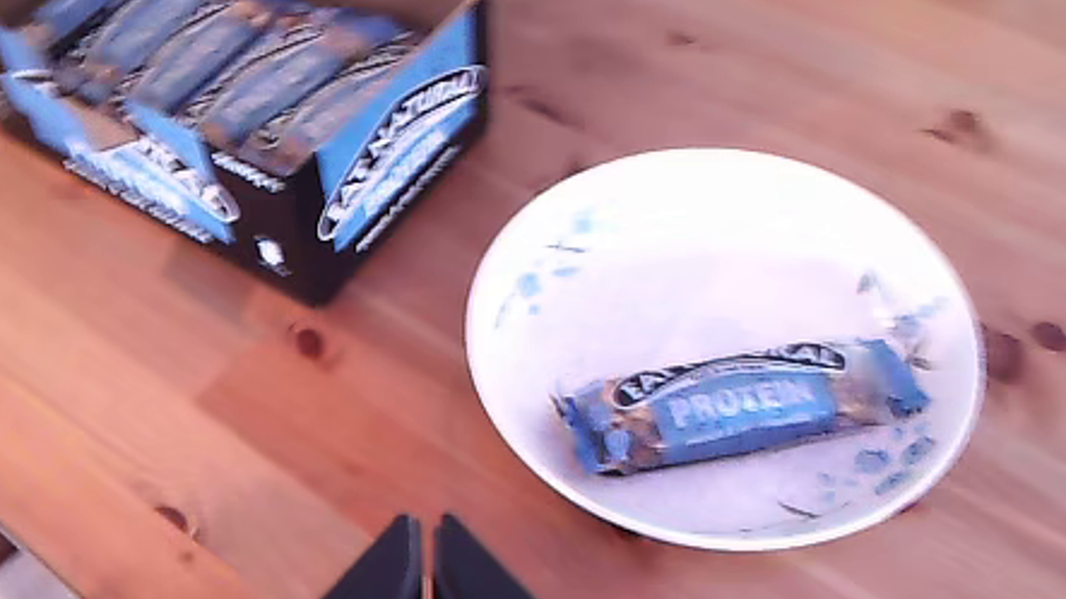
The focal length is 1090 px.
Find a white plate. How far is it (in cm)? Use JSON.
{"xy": [662, 256], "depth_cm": 48.6}
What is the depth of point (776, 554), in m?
0.409
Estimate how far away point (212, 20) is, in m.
0.550
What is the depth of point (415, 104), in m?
0.475
